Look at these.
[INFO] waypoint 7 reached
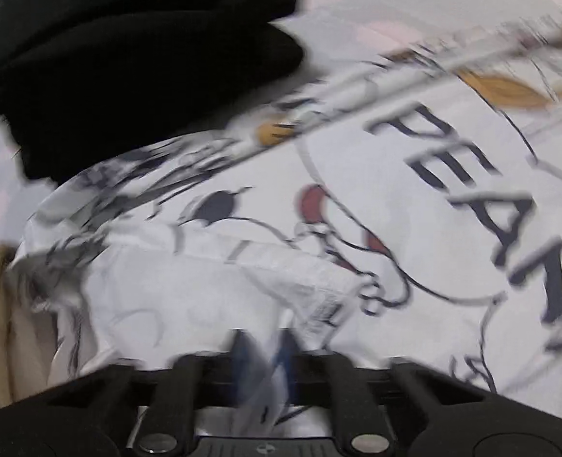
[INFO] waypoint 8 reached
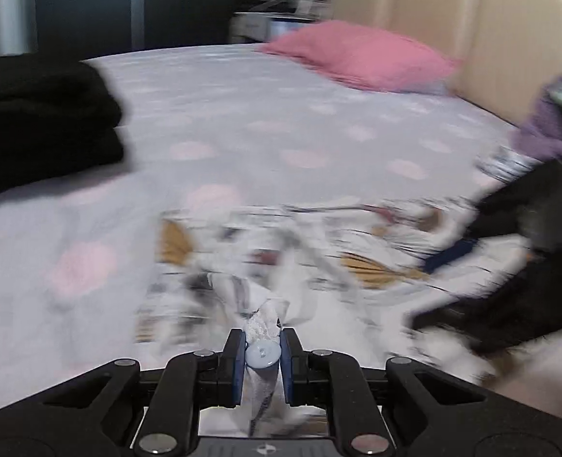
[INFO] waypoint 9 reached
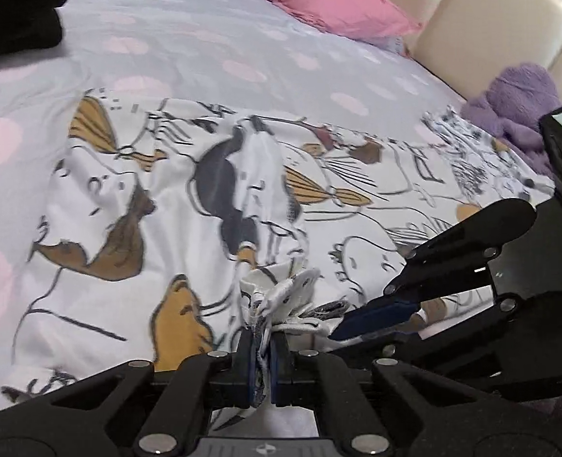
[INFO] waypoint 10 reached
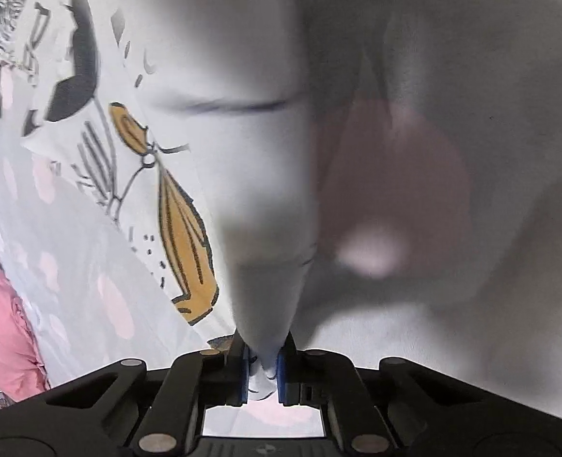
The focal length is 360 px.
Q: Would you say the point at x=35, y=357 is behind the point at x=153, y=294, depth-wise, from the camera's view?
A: yes
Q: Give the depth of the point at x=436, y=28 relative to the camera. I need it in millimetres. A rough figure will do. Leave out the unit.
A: 96
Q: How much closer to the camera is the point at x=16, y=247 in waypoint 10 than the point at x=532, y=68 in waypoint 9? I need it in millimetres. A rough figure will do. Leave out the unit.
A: 210
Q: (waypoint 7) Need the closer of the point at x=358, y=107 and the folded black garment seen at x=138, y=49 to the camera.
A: folded black garment seen at x=138, y=49
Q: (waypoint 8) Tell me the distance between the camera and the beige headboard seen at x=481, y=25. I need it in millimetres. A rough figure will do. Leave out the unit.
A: 1005
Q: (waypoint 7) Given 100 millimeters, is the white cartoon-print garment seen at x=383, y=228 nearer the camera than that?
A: no
